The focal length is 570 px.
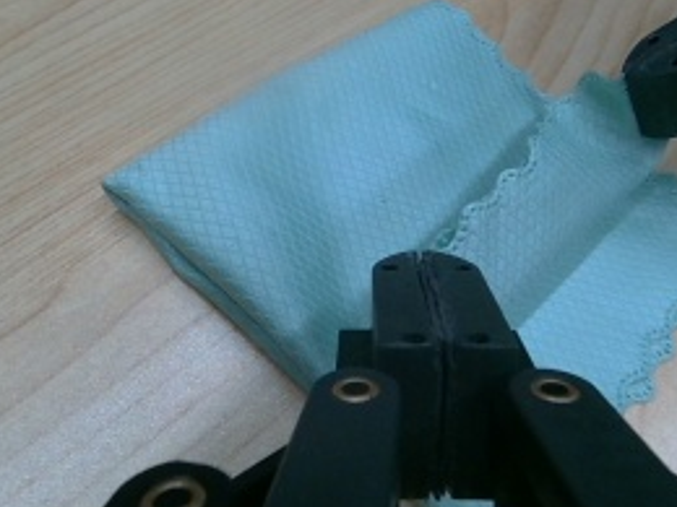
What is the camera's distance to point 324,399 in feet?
0.228

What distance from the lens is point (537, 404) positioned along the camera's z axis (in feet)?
0.214

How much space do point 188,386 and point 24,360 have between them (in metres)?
0.036

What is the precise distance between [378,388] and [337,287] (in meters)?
0.050

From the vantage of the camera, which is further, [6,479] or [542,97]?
[542,97]

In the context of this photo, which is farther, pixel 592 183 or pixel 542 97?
pixel 542 97

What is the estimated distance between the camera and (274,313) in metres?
0.114

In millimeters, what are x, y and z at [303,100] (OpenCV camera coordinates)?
(-10, -43, 162)

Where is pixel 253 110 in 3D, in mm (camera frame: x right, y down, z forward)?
(-23, -39, 155)

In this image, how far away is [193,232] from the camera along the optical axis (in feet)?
0.405

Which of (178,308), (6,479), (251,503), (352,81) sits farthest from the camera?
(352,81)

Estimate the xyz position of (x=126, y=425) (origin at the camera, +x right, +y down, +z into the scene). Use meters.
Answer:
(-0.044, 0.036, 0.119)

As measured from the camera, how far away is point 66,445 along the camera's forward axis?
0.115 metres

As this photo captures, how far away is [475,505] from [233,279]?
6.7 centimetres

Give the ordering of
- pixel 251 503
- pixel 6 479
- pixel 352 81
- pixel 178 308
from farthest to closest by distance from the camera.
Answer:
pixel 352 81 > pixel 178 308 > pixel 6 479 > pixel 251 503

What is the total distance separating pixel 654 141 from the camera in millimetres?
143

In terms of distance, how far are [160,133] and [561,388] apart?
0.131 meters

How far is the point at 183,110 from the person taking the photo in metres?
0.168

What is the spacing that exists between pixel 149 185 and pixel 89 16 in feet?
0.307

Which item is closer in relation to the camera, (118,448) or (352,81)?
(118,448)

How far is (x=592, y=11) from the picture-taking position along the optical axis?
0.700 ft

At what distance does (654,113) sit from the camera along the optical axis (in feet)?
0.439

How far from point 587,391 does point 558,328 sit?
0.232 feet
